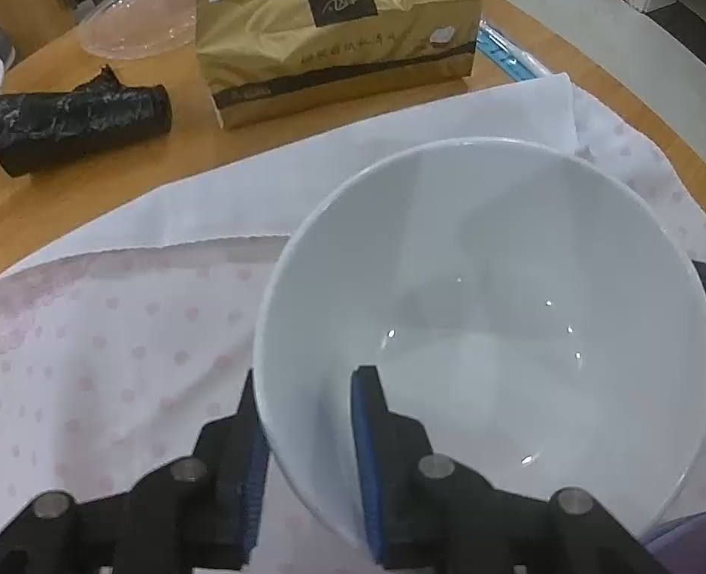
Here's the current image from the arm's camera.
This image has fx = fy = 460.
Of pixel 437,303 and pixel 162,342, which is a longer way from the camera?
Probably pixel 162,342.
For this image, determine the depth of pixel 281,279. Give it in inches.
Roughly 4.4 in.
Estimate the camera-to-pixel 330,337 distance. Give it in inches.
The depth is 5.1 in.
